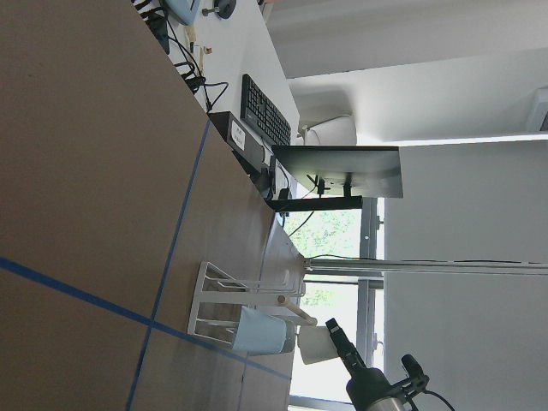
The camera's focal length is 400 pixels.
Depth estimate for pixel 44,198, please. 43.1 cm.
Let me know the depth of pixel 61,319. I'd say 44.9 cm.
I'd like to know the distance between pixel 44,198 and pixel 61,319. roughly 13.8 cm
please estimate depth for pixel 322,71 Its depth is about 230.7 cm.
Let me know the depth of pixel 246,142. It's roughly 104.5 cm from the lens.
